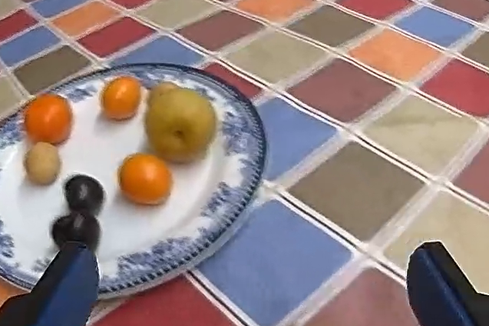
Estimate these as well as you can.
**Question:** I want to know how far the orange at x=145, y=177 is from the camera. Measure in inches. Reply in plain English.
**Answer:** In camera coordinates, the orange at x=145, y=177 has a depth of 10.9 in.

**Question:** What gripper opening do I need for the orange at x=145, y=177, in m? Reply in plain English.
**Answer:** The true width of the orange at x=145, y=177 is 0.033 m.

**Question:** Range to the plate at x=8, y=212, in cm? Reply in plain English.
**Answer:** From where the picture was taken, the plate at x=8, y=212 is about 28.1 cm away.

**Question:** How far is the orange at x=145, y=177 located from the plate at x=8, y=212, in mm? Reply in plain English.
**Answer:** The distance separating the orange at x=145, y=177 and the plate at x=8, y=212 is roughly 102 mm.

